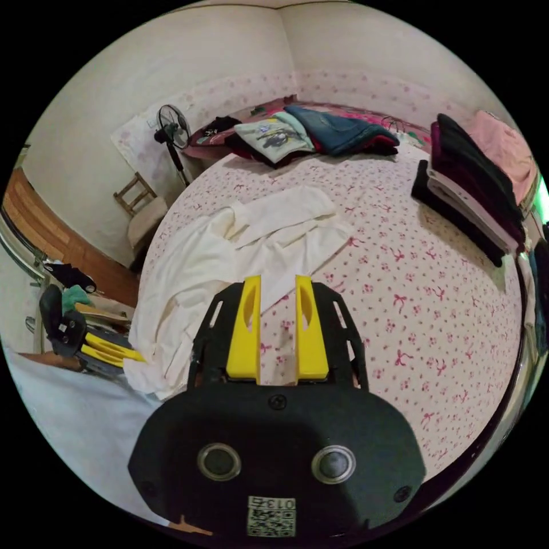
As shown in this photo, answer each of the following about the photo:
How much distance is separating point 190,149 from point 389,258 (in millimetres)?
1764

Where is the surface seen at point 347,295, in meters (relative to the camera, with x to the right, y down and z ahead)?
(0.109, 0.024, 0.231)

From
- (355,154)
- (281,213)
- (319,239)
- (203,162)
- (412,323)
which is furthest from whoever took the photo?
(203,162)

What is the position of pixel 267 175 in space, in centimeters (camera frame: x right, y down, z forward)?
(-2.7, -30.0, 40.6)

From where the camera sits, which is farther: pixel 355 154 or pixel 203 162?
pixel 203 162

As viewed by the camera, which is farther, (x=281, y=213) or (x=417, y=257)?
(x=281, y=213)

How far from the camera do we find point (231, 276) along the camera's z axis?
27.6cm

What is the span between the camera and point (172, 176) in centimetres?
117.4

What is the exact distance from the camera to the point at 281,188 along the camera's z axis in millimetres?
367

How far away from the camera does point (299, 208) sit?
1.059 feet

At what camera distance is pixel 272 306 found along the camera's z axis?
246 millimetres

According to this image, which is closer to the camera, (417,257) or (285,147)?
(417,257)

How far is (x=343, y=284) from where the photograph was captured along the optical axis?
9.42 inches

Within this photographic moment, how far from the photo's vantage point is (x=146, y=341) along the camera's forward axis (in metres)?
0.247

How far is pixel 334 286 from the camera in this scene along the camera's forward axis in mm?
240

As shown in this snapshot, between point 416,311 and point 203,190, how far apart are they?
0.629 metres

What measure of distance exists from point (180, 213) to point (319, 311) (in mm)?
519

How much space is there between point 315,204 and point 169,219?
17.35 inches

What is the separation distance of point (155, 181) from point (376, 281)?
1.840m

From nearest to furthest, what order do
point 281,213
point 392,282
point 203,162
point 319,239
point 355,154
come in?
point 392,282, point 319,239, point 281,213, point 355,154, point 203,162

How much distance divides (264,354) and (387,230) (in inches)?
12.52

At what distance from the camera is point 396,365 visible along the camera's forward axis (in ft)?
0.569

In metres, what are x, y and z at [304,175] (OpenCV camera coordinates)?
(0.076, -0.280, 0.378)
